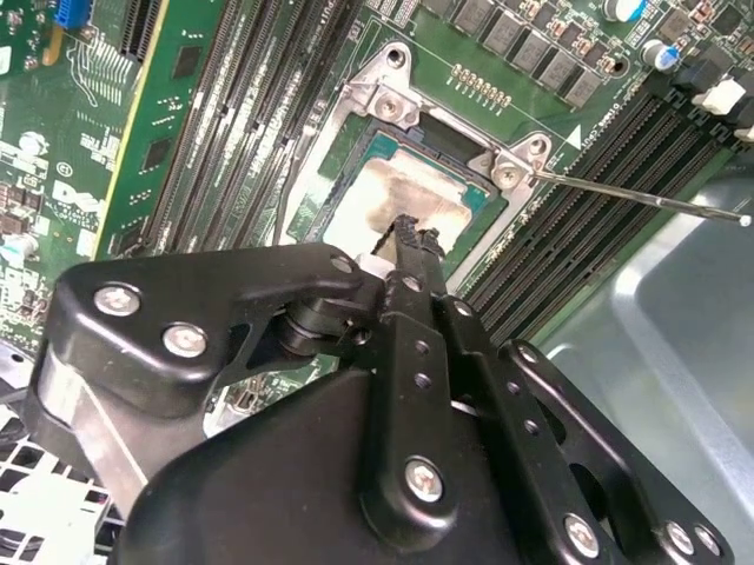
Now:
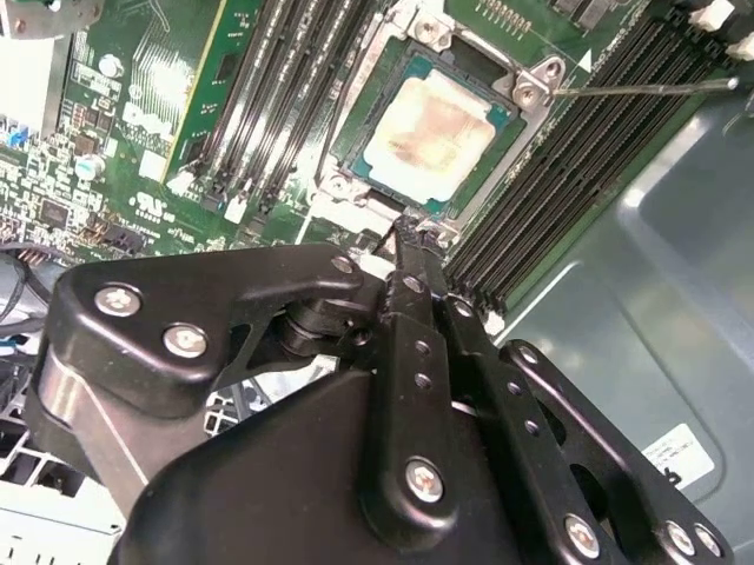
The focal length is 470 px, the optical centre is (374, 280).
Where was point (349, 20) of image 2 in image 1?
[301, 94]
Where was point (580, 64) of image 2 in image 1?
[568, 140]
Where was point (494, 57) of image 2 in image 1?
[469, 134]
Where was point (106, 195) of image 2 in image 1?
[42, 274]
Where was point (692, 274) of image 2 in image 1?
[694, 390]
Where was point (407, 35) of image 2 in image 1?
[367, 112]
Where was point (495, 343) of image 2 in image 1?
hidden
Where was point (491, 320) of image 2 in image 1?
hidden
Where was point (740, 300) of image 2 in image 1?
[751, 438]
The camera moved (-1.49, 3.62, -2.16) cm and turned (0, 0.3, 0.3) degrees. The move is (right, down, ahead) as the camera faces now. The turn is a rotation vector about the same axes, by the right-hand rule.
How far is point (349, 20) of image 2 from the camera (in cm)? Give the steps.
Same point in image 1: (301, 94)
Lens distortion: small
With the camera's turn undone = (301, 94) rotated by (0, -0.3, -0.3) degrees = (298, 94)
Disparity in y = 94 - 20 = 74 px
Pixels from centre = 94 - 280 = -186 px
Depth = (focal length · move down - pixels from centre · move ahead) / disparity = (470 · 3.62 - (-186) · (-2.16)) / 74 = (1701.4 - 401.76) / 74 = 1299.64 / 74 = 17.6 cm
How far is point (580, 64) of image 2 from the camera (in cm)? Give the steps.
Same point in image 1: (568, 140)
Lens distortion: small
With the camera's turn undone = (568, 140) rotated by (0, -0.3, -0.3) degrees = (564, 139)
Disparity in y = 139 - 64 = 75 px
Pixels from centre = 139 - 280 = -141 px
Depth = (focal length · move down - pixels from centre · move ahead) / disparity = (470 · 3.62 - (-141) · (-2.16)) / 75 = (1701.4 - 304.56) / 75 = 1396.84 / 75 = 18.6 cm
